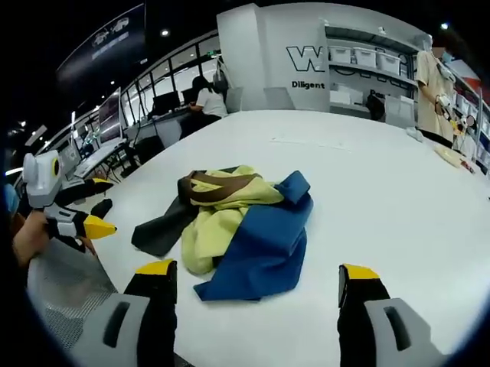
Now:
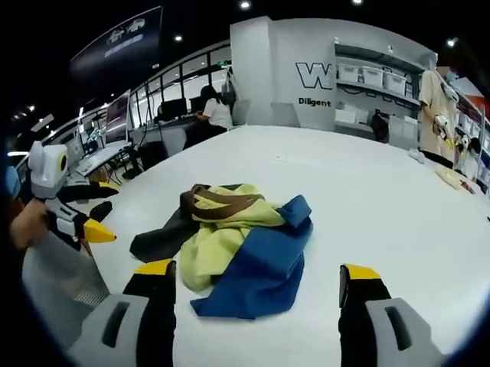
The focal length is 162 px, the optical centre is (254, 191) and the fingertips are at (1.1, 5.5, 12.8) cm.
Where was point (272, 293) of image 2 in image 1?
[275, 271]
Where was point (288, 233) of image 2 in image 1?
[287, 209]
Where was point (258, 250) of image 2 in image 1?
[258, 228]
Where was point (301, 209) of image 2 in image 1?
[299, 184]
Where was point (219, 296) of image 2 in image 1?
[221, 278]
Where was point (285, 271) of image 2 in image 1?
[288, 247]
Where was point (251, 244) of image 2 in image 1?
[250, 222]
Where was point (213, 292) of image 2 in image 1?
[216, 275]
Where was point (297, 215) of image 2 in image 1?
[295, 190]
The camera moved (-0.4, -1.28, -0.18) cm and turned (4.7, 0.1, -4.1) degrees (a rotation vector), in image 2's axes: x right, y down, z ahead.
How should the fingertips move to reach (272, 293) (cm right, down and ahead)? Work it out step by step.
Match in image 1: (275, 271)
Lens distortion: too large to triangulate
Estimated depth ≈ 16.6 cm
Right of the camera ≈ 2.1 cm
Down from the camera ≈ 12.2 cm
Offset = (right, down, depth) − fingertips = (2.1, 12.2, 16.6) − (1.1, 5.5, 12.8) = (1.0, 6.7, 3.8) cm
Is that point where the fingertips would close? no
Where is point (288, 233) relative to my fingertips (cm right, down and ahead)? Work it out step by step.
Match in image 1: (287, 209)
Lens distortion: small
Without the rotation = (287, 209) rotated by (-4.7, -0.1, 4.1) degrees = (285, 225)
Parallax in y = 225 − 233 = -8 px, too small to triangulate
Estimated depth ≈ 21.4 cm
Right of the camera ≈ 4.7 cm
Down from the camera ≈ 5.8 cm
Offset = (right, down, depth) − fingertips = (4.7, 5.8, 21.4) − (1.1, 5.5, 12.8) = (3.6, 0.3, 8.6) cm
Is that point where the fingertips would close? no
